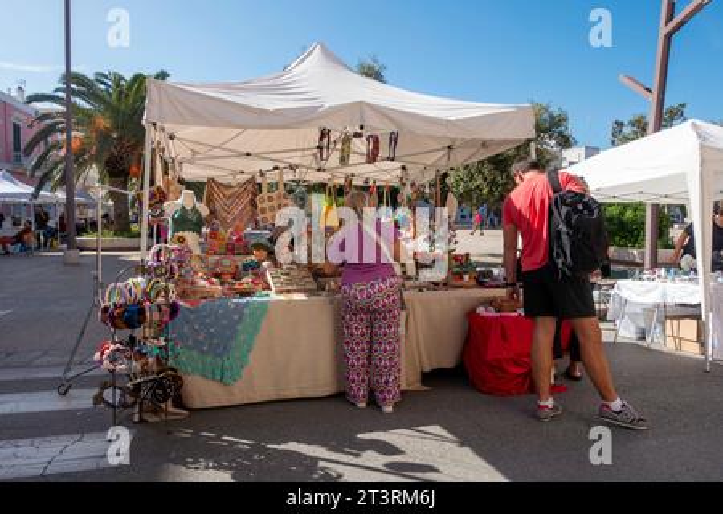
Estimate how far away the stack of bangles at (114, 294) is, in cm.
378.1
